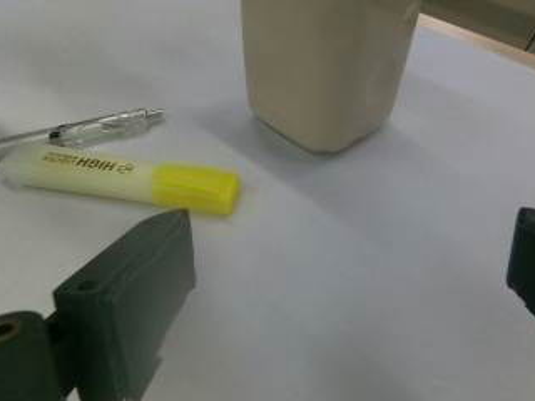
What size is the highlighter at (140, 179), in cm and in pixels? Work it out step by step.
True size ≈ 11.8 cm
Edges: (4, 159), (237, 194)
Apparent size = √((237 − 4)² + (194 − 159)²) = 236 px
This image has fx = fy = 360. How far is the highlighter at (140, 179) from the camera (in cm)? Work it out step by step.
Distance from the camera = focal length × true size ÷ apparent size = 360 × 11.8 ÷ 236 = 18.0 cm
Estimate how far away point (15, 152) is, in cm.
18.7
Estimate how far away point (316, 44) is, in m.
0.174
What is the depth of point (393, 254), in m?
0.178
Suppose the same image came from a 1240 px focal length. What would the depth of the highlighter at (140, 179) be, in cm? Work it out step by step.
Distance from the camera = focal length × true size ÷ apparent size = 1240 × 11.8 ÷ 236 = 62.0 cm
